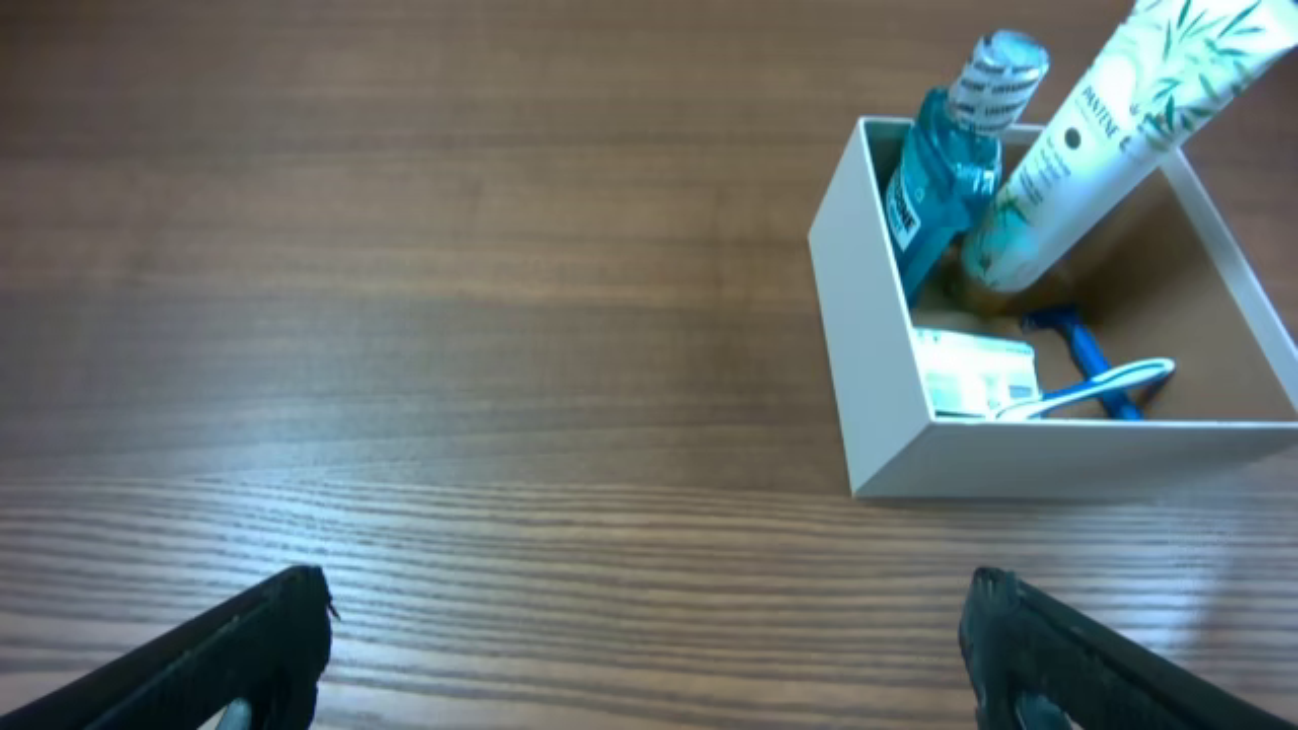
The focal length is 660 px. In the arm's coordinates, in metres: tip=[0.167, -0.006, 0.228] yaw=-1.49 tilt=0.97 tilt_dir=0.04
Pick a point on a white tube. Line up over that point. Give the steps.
White tube: at (1191, 49)
Spot straight below the gripper: (614, 692)
Gap right in the image ~ 0.231 m
Gap up in the image ~ 0.233 m
Image right, in the arm's axes = (cos(yaw), sin(yaw)) = (cos(-1.49), sin(-1.49)) = (0.081, -0.997)
Image up, in the arm's axes = (-sin(yaw), cos(yaw)) = (0.997, 0.081)
Move = gap right * image right + gap up * image up = 0.231 * (0.081, -0.997) + 0.233 * (0.997, 0.081) = (0.251, -0.211) m
New position = tip + move = (0.167, -0.006) + (0.251, -0.211) = (0.418, -0.217) m
Length of the move = sqrt(0.251**2 + (-0.211)**2) = 0.328 m
Lined up already (within 0.02 m)? 0.328 >= 0.02, so no
